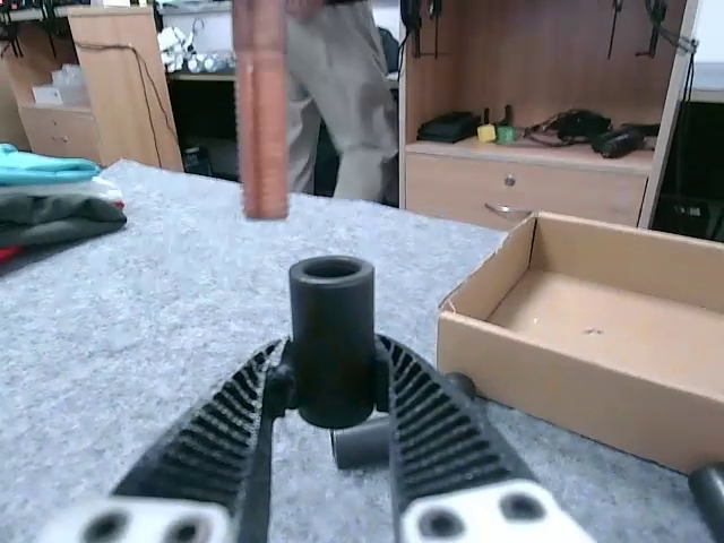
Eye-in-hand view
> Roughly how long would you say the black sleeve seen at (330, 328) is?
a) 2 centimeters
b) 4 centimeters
b
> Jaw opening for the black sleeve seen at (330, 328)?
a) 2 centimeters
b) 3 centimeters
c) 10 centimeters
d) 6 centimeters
a
